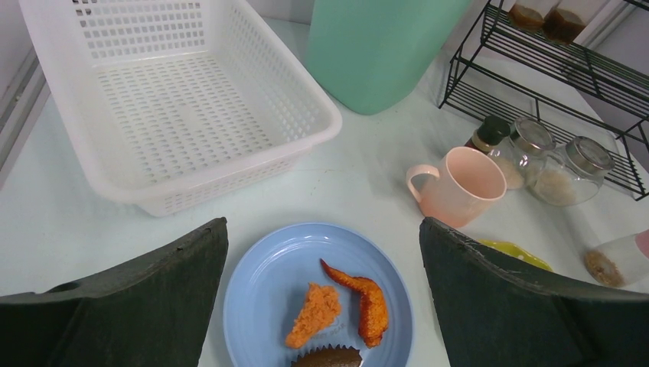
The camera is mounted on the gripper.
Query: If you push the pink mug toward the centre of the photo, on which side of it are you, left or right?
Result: right
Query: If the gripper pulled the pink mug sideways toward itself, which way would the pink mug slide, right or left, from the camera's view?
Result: left
